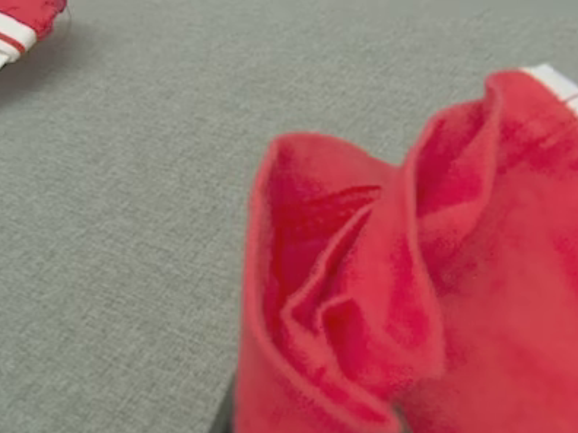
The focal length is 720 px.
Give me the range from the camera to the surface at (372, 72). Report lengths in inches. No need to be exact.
12
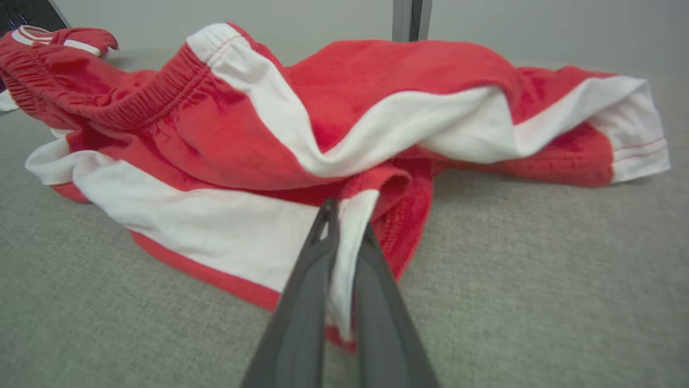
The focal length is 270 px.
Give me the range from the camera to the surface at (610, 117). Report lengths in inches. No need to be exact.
5
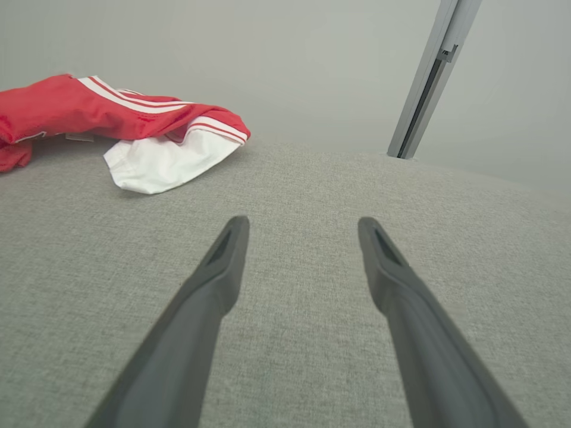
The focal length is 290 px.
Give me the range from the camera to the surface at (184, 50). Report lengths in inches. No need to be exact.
25
